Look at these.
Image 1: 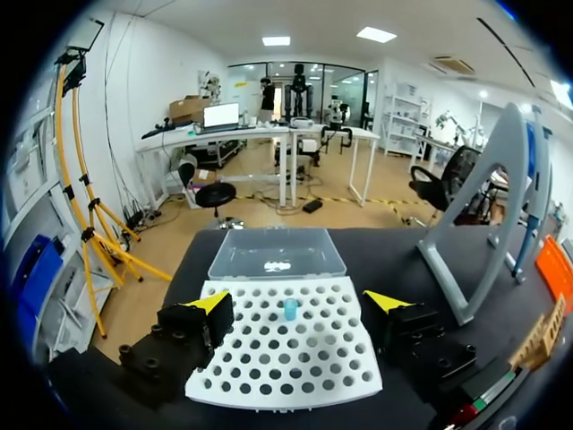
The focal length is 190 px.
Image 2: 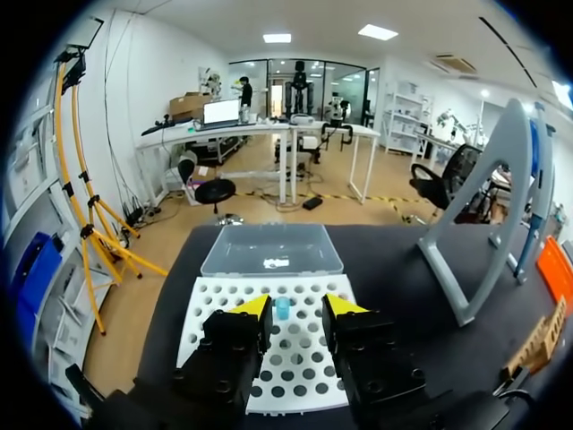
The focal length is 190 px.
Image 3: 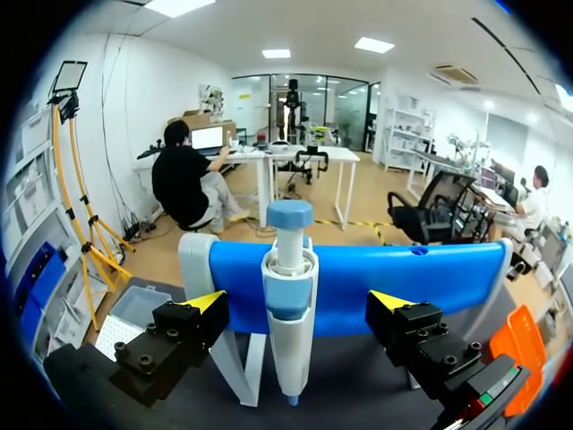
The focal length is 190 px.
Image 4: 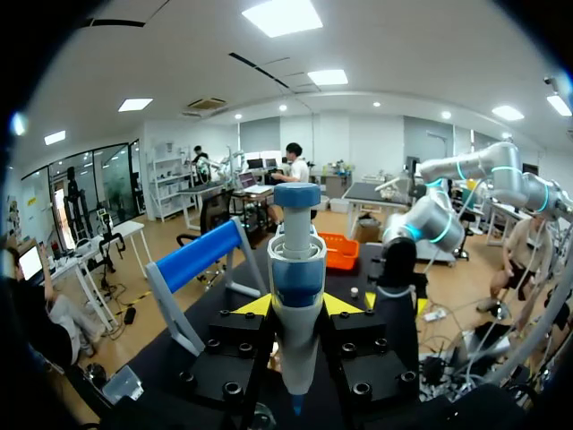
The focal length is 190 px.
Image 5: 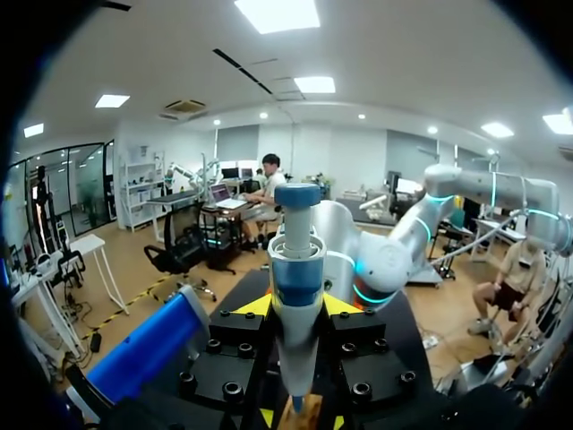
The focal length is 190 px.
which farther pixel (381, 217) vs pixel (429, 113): pixel (429, 113)
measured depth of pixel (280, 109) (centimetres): 381.5
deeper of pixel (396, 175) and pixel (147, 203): pixel (396, 175)
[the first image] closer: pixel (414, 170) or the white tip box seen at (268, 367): white tip box seen at (268, 367)
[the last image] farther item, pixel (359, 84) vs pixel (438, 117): pixel (438, 117)
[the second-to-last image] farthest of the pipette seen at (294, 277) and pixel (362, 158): pixel (362, 158)
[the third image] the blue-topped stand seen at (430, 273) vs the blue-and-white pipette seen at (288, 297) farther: blue-topped stand
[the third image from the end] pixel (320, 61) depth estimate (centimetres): 351.1
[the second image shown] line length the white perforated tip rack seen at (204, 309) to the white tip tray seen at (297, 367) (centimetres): 7.8
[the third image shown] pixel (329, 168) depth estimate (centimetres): 366.7
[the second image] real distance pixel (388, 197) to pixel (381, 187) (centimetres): 24.8
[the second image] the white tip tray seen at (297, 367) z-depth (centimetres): 9.3
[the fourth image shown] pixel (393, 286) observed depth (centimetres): 35.6
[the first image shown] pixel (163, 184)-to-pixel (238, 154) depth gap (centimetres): 149.2
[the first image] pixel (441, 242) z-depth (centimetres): 29.5
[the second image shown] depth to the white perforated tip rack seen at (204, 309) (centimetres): 11.9
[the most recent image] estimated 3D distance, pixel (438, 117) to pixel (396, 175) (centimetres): 207.8
